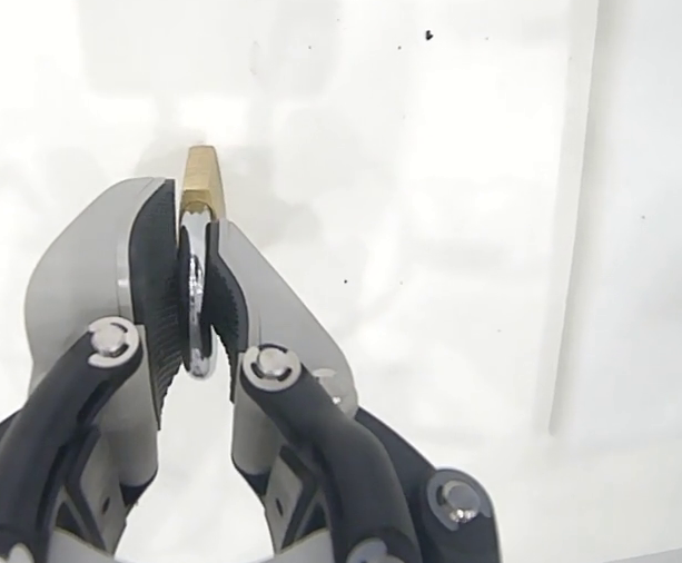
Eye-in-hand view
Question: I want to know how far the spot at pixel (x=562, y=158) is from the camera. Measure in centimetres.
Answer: 17.6 centimetres

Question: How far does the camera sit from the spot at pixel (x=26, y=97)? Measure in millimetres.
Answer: 132 millimetres

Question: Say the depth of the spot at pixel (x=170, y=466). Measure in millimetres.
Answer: 216 millimetres

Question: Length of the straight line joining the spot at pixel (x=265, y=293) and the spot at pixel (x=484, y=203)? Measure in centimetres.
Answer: 9.7 centimetres

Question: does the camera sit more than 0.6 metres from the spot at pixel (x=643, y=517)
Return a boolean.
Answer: false

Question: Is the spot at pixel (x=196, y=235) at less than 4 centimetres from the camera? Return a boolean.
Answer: false

